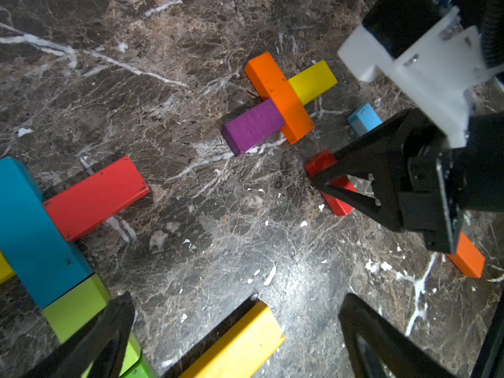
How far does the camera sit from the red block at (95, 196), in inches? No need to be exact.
6 inches
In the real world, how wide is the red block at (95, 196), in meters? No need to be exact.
0.03 meters
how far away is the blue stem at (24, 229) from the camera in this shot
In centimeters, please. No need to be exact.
13 centimeters
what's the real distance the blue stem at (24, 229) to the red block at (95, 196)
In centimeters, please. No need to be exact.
4 centimeters
